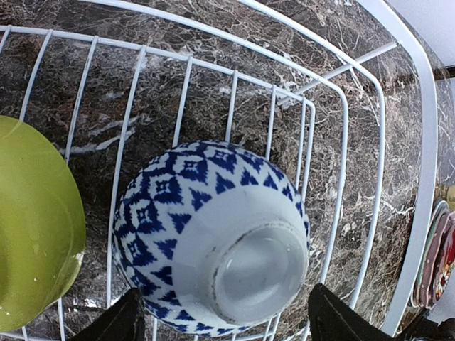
If the lime-green bowl at (41, 209) were pushed sideways toward the image's middle, would it go left or right? Answer: Right.
Scanning sideways across the image, starting from which edge, right or left, would the lime-green bowl at (41, 209) turn up sooner? Answer: Left.
If the camera rolled a half turn around its lens axis, which side of the image would the dish rack at (427, 88) be on, left or right? Answer: Left.
